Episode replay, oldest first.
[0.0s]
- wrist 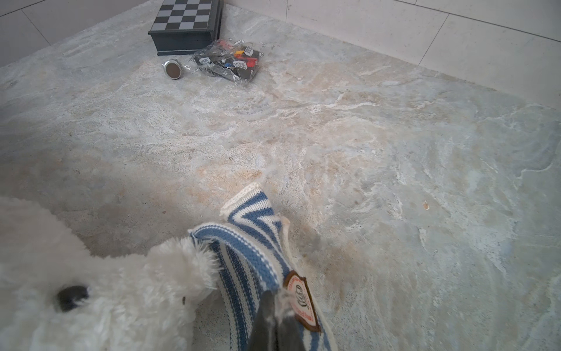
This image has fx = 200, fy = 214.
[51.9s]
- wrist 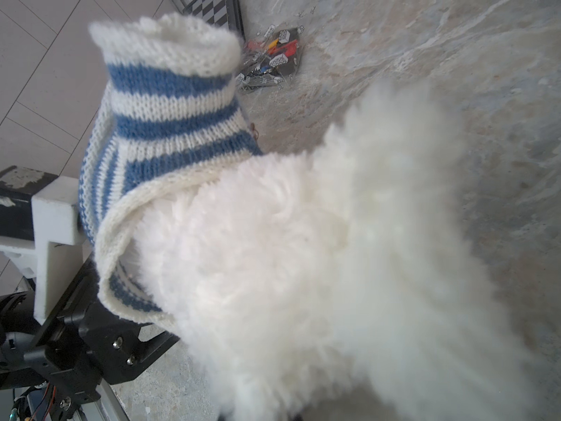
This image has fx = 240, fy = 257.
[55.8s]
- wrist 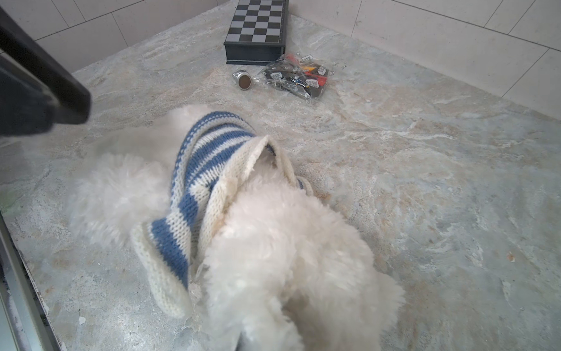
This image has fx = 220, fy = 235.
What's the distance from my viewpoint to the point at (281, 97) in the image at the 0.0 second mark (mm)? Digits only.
348

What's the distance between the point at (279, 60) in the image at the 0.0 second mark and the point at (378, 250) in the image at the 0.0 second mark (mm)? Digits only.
373

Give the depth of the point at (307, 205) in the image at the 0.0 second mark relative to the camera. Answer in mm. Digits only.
249

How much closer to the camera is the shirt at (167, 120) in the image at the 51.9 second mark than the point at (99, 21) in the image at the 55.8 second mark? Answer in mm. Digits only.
419

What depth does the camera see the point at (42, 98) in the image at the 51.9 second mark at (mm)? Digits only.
477

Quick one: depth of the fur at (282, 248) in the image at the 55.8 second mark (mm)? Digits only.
95

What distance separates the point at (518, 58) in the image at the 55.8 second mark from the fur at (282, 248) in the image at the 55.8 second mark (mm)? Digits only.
577

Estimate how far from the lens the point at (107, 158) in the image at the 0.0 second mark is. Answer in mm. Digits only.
285

